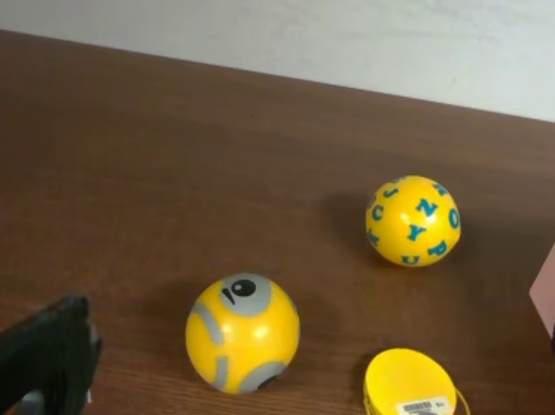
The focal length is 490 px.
### Can you tell me the distance from the gripper's fingers to the yellow ball at pixel (412, 219)? Tell me briefly.
9.1 in, roughly.

